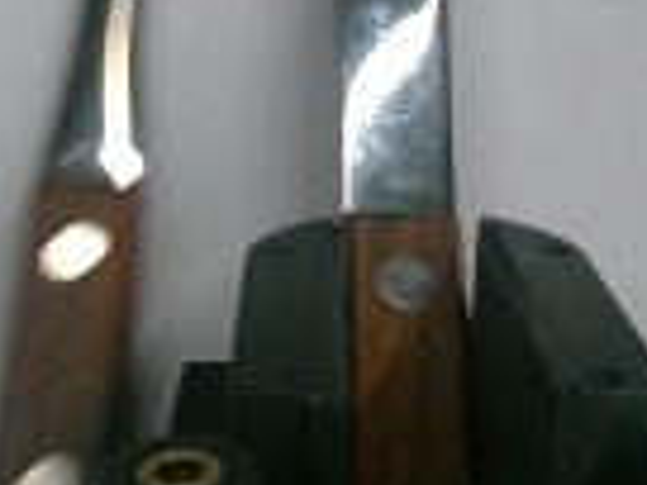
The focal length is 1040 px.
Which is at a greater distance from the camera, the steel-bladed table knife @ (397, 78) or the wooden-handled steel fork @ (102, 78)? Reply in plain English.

Seen from the camera, of the steel-bladed table knife @ (397, 78) and the wooden-handled steel fork @ (102, 78) the further one is the wooden-handled steel fork.

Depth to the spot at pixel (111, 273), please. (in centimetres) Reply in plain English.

The spot at pixel (111, 273) has a depth from the camera of 12.1 centimetres.

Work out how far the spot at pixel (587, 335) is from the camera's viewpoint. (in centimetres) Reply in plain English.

Seen from the camera, the spot at pixel (587, 335) lies at a depth of 8.0 centimetres.

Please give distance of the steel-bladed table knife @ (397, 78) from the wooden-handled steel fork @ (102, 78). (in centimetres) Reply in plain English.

The distance separating the steel-bladed table knife @ (397, 78) and the wooden-handled steel fork @ (102, 78) is roughly 4.6 centimetres.

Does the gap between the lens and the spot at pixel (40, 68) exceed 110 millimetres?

yep

